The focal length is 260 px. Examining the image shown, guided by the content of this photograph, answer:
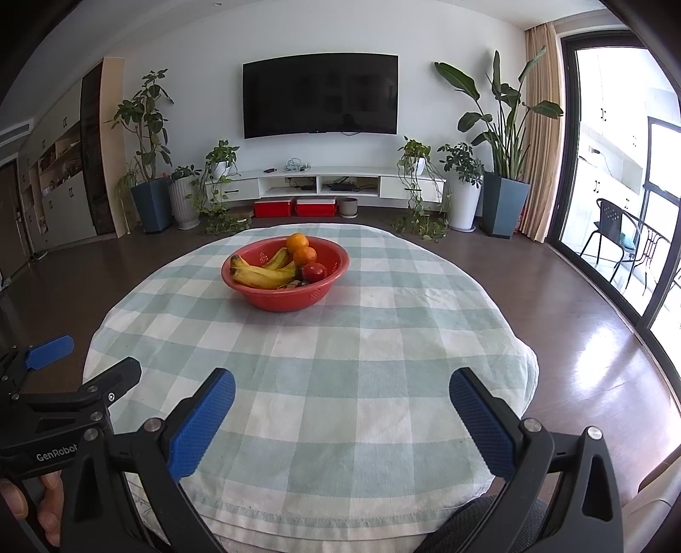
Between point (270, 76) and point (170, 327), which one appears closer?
point (170, 327)

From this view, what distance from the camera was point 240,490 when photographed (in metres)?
0.160

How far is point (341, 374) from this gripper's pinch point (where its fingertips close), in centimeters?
15.9

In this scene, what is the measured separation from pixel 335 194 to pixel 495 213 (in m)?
1.370

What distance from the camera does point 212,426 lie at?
0.273ft

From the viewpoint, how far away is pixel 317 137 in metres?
1.995

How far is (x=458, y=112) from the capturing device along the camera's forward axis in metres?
1.725

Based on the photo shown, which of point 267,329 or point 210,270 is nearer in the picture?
point 267,329

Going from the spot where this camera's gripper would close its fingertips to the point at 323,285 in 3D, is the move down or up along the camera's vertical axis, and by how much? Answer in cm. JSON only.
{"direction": "up", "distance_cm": 4.9}

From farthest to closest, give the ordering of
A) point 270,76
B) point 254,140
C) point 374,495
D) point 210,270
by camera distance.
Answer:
point 254,140
point 270,76
point 210,270
point 374,495

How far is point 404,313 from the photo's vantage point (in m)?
0.367

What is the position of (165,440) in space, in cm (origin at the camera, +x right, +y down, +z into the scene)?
(-5.4, 4.5, 5.7)

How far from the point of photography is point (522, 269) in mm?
1531

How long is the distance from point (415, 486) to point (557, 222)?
9.219 ft

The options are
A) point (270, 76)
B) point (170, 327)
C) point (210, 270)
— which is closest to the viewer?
point (170, 327)

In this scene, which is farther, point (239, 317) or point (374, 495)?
point (239, 317)

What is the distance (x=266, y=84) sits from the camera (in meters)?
1.644

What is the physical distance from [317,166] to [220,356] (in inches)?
87.26

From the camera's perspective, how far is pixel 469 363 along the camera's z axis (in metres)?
0.281

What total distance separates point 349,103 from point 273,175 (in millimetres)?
900

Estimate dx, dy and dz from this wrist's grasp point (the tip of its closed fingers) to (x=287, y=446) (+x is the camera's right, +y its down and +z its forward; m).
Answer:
(-0.050, 0.100, 0.075)

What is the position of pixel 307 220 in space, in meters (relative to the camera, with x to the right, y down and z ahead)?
(-0.289, -0.624, 2.130)

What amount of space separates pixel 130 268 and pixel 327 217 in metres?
1.727

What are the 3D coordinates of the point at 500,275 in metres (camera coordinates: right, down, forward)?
(1.024, -0.129, 1.458)

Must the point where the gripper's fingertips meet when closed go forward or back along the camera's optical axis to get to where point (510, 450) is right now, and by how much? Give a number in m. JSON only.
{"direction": "back", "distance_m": 0.073}

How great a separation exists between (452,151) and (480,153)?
1.375ft

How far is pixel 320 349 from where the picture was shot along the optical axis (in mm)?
310
